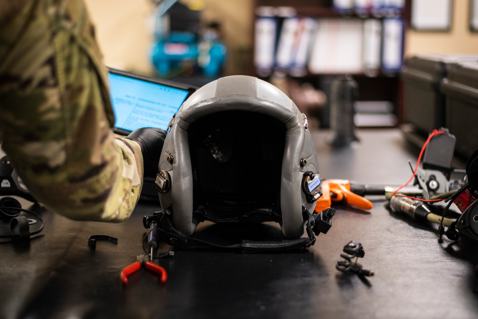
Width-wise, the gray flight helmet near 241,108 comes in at 0.24 m.
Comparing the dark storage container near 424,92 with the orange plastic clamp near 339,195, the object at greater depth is the dark storage container.
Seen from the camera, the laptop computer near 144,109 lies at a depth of 1.31 m.
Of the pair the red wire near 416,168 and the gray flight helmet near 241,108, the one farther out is the red wire.
